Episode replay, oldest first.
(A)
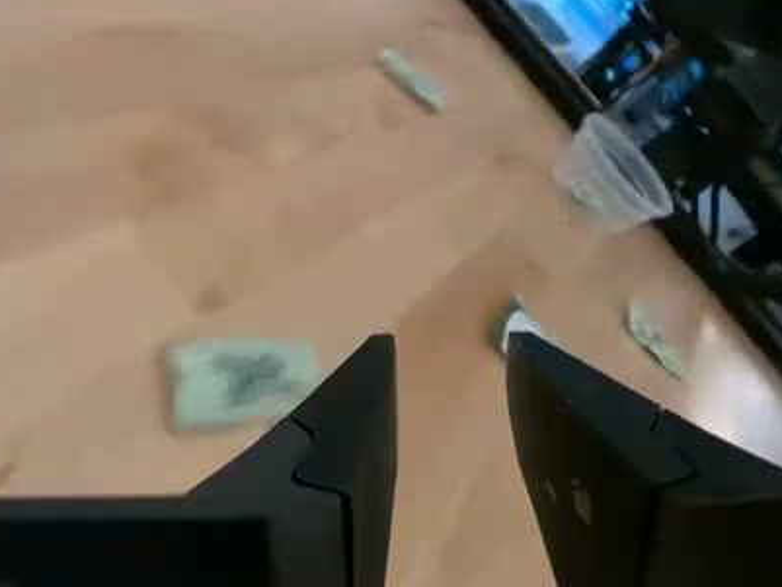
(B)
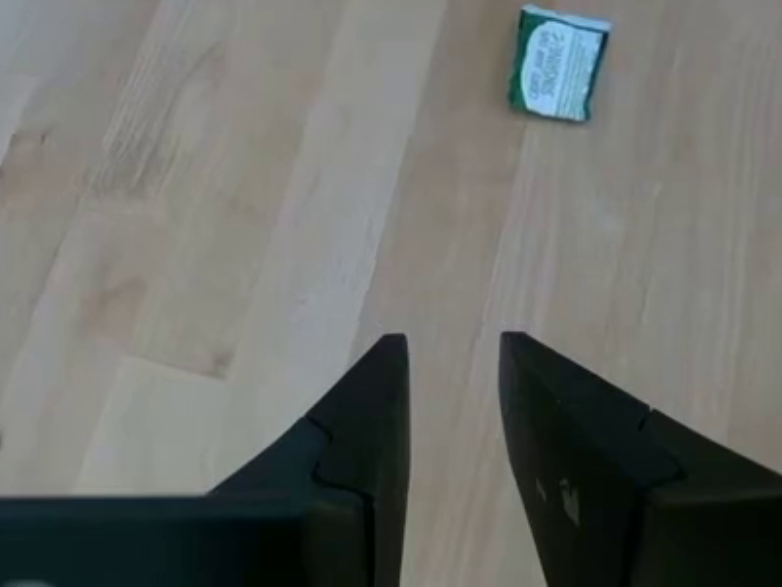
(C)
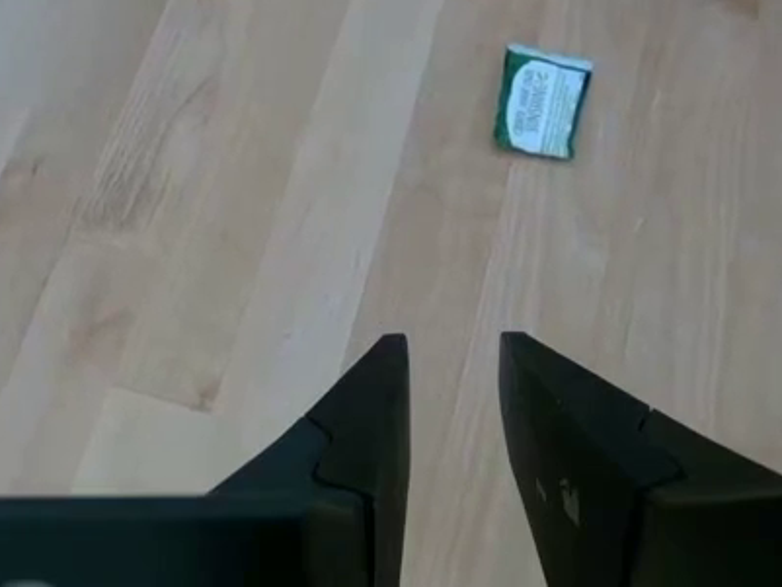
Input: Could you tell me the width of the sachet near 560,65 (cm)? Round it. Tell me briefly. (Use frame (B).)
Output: 4 cm, roughly.
